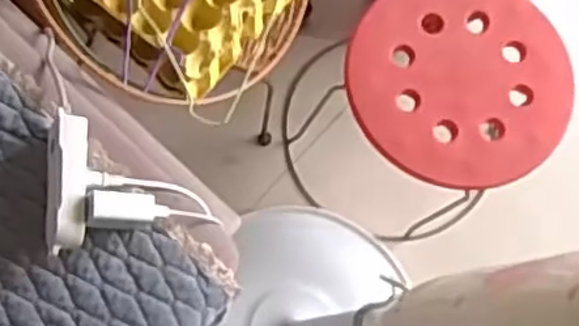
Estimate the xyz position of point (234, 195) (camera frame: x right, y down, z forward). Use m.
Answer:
(-0.100, 0.058, 1.460)

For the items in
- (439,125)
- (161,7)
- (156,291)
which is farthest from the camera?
(439,125)

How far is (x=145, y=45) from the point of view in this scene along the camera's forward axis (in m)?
1.064

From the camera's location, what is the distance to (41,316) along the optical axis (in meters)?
0.783

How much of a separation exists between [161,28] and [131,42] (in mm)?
44

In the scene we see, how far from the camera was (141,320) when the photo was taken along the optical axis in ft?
2.645

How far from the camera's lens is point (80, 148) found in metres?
0.791

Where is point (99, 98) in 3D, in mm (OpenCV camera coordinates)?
(-234, -80, 985)

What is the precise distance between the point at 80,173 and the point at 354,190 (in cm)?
74.0

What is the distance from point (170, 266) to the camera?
32.47 inches

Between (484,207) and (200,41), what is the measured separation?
0.619 meters

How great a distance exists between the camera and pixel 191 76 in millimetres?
1068

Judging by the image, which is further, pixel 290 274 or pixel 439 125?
pixel 290 274

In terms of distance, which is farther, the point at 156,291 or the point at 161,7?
the point at 161,7

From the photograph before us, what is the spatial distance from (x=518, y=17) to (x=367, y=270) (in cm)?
44.6

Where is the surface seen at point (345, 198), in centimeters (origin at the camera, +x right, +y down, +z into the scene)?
(9.4, 6.2, 146.0)

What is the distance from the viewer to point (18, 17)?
1024 mm

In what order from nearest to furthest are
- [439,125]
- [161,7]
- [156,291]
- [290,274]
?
[156,291], [161,7], [439,125], [290,274]

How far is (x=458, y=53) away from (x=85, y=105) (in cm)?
59.2

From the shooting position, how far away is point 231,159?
1452 mm

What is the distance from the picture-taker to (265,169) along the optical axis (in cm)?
145.3

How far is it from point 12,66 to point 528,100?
0.736 m
